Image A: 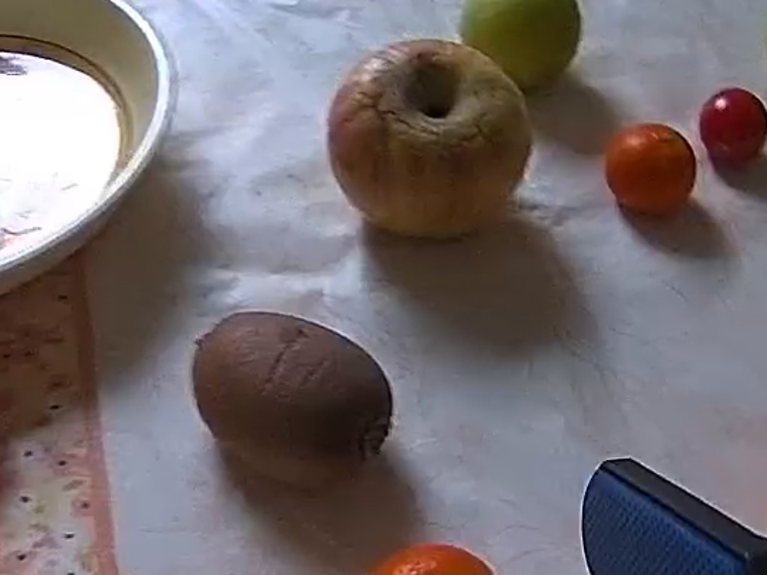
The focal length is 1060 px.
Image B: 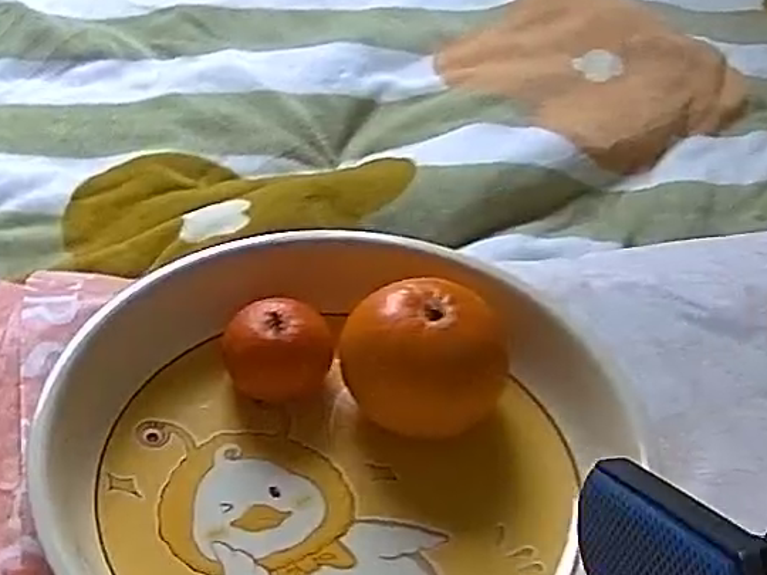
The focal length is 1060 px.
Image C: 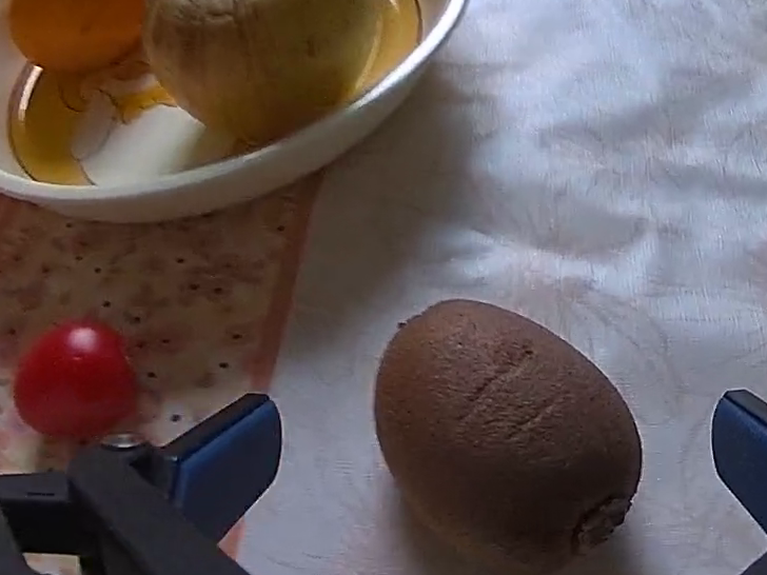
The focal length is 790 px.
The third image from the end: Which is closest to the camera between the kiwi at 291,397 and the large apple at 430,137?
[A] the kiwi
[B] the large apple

[A]

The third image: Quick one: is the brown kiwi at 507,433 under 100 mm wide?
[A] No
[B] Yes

[B]

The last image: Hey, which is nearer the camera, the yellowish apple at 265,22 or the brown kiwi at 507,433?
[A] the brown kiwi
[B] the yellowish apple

[A]

